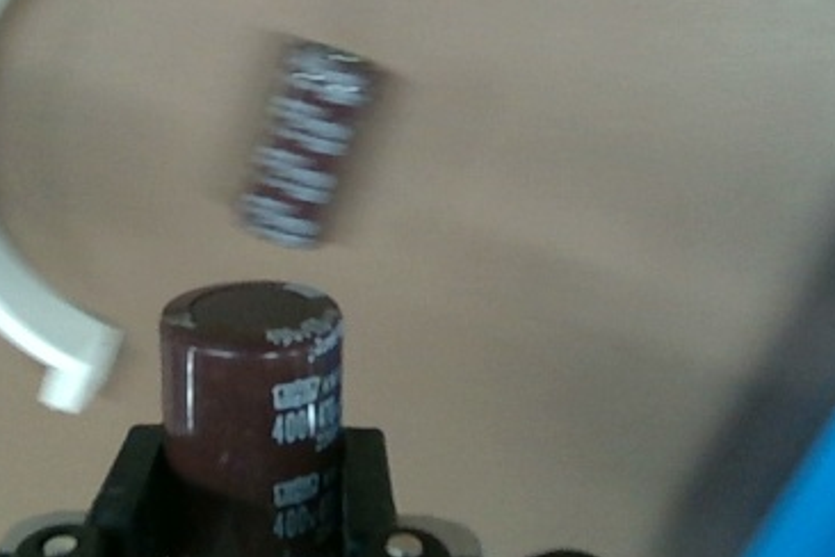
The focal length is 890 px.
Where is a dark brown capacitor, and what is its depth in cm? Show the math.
Location: (247, 348)
Edges: (165, 445), (341, 445)
Span in pixels = 341 − 165 = 176 px
Actual span ≈ 2.9 cm
Distance from the camera = focal length × actual span ÷ span in pixels = 890 × 2.9 ÷ 176 = 14.7 cm
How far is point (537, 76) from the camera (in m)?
0.283
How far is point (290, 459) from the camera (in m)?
0.140
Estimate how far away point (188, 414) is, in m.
0.140
